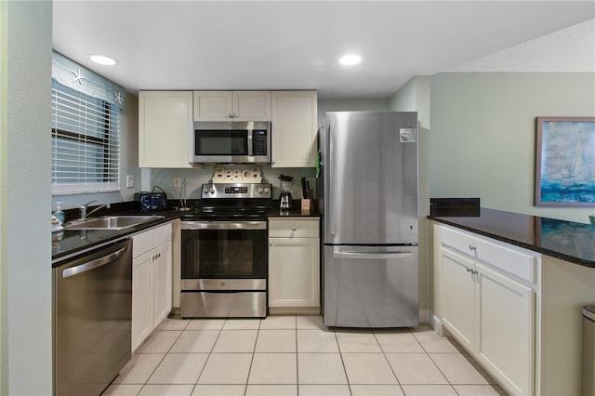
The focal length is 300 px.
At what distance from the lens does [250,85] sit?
2707 millimetres

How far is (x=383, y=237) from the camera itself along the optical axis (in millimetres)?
2340

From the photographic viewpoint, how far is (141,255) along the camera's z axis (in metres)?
2.05

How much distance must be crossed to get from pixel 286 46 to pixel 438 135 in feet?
5.92

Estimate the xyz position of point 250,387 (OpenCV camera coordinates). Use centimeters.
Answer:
(-28, 111, 173)

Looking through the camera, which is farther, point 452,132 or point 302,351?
point 452,132

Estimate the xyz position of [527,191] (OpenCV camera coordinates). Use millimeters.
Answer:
(2322, -61, 2986)

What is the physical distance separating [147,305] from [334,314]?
4.63 feet

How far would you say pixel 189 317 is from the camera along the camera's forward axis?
2.61 meters

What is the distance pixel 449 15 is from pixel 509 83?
1.88m

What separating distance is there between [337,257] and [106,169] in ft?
7.37

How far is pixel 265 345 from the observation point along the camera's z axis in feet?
7.19

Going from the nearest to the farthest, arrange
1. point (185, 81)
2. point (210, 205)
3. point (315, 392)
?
1. point (315, 392)
2. point (185, 81)
3. point (210, 205)

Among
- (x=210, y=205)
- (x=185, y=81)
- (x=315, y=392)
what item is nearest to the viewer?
(x=315, y=392)

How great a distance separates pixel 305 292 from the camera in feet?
8.64

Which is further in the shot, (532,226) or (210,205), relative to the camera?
(210,205)

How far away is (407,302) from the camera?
2.36 m

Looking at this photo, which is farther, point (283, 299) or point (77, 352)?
point (283, 299)

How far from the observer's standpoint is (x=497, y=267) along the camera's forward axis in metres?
1.60

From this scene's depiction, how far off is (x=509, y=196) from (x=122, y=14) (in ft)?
11.5

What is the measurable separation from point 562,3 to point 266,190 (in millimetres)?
2452

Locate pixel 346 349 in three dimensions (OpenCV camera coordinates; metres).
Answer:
(0.35, 1.10, 2.14)

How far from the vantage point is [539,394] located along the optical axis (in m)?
1.34
